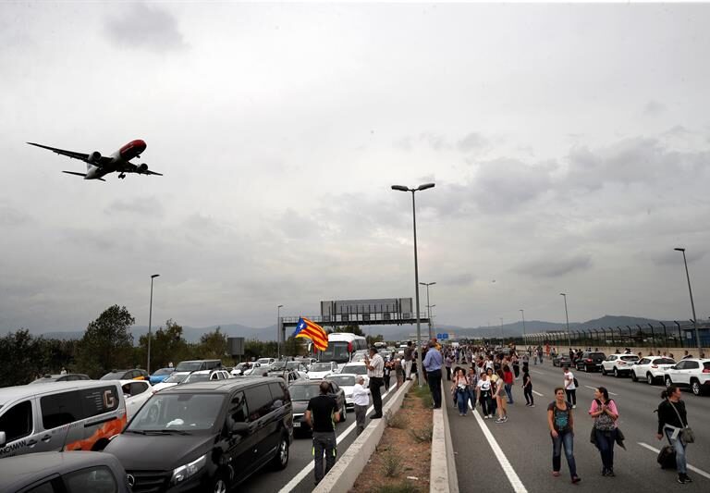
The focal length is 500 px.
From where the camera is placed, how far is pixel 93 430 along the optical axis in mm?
9719

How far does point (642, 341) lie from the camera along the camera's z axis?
168ft

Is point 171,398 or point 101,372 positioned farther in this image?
point 101,372

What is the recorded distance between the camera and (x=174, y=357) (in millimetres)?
43719

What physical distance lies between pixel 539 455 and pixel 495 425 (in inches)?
167

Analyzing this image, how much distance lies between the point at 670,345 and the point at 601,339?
14.1m

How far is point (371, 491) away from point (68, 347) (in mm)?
58205

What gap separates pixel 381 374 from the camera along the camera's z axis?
1527 centimetres

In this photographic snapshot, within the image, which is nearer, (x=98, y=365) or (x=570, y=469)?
(x=570, y=469)

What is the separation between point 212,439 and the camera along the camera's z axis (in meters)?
7.25

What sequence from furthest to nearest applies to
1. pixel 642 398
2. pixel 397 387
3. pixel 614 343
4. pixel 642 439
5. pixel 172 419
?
pixel 614 343
pixel 397 387
pixel 642 398
pixel 642 439
pixel 172 419

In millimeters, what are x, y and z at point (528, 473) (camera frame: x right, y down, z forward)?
(3171, 4143, 9148)

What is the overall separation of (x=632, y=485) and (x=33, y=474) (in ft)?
28.0

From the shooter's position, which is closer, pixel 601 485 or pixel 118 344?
pixel 601 485

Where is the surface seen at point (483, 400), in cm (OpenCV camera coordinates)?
(425, 509, 1648)

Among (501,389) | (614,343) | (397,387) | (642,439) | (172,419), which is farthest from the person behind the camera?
(614,343)

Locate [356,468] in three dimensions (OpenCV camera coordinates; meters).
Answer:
(0.02, 3.54, 7.98)

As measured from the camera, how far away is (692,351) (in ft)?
139

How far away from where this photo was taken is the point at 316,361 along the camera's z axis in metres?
35.6

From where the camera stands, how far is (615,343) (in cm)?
5622

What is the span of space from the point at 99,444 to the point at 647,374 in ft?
94.1

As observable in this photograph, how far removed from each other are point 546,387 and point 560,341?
182ft

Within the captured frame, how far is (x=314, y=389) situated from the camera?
50.8 feet
